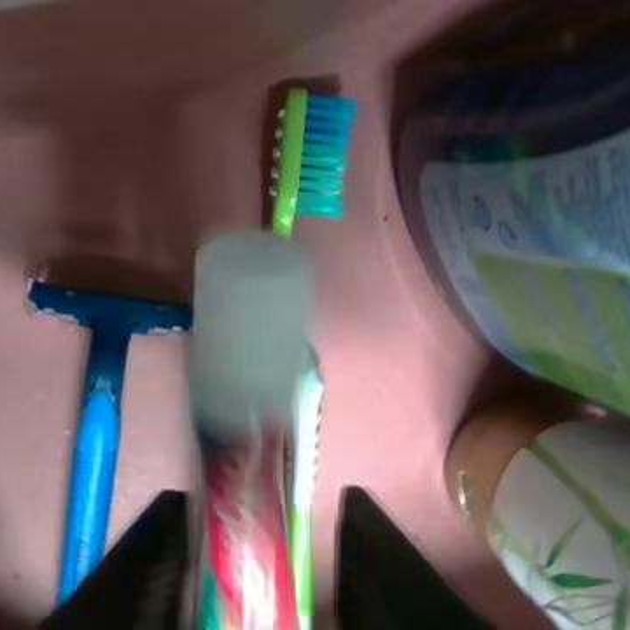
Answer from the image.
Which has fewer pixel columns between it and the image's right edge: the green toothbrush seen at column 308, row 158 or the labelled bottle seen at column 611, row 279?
the labelled bottle
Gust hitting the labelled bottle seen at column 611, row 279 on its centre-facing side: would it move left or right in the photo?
right
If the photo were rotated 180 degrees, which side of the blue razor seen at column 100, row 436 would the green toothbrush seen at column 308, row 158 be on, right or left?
left
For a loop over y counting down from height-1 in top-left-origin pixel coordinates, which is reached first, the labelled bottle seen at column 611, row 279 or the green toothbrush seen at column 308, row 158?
the labelled bottle
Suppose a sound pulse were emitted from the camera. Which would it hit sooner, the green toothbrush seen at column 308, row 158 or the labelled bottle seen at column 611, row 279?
the labelled bottle
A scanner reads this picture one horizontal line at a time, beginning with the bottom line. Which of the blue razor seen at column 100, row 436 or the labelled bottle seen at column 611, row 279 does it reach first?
the blue razor
